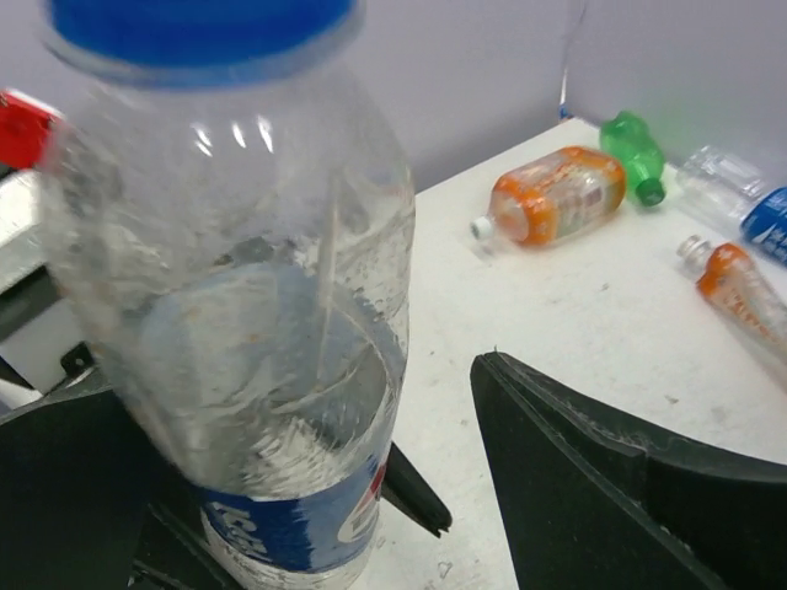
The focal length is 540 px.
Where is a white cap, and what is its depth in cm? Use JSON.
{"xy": [483, 230], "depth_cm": 67.2}
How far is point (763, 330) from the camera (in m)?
0.492
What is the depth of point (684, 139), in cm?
68.8
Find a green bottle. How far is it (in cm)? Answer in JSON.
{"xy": [628, 144], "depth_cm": 70.5}
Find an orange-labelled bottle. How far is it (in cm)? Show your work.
Position in the image: (556, 196)
Endpoints: (472, 233), (621, 168)
Size in pixels = sqrt((621 - 472)^2 + (233 - 168)^2) = 163 px
True size: about 19.5 cm
Depth = focal length * true size / size in pixels = 540 * 19.5 / 163 = 64.6 cm
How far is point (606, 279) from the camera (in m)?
0.624
